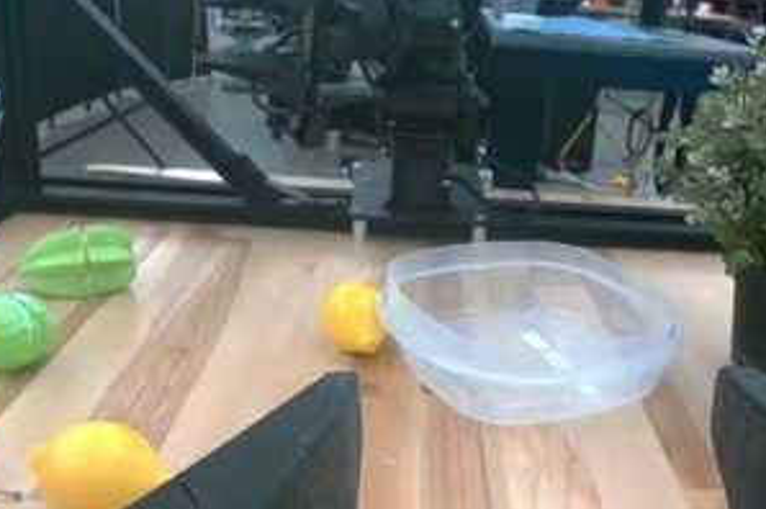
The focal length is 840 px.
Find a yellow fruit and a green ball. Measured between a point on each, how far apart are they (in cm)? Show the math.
Yellow fruit: at (101, 469), depth ~ 34.5 cm
Green ball: at (3, 327), depth ~ 45.8 cm
Gap in the image plane ~ 11.4 cm
Depth gap = 45.8 - 34.5 = 11.3 cm
Straight-line distance = sqrt(gap in the image plane**2 + depth gap**2) = sqrt(11.4**2 + 11.3**2) = 16.1 cm
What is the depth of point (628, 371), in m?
0.46
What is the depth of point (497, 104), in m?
1.12
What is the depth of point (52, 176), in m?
0.77
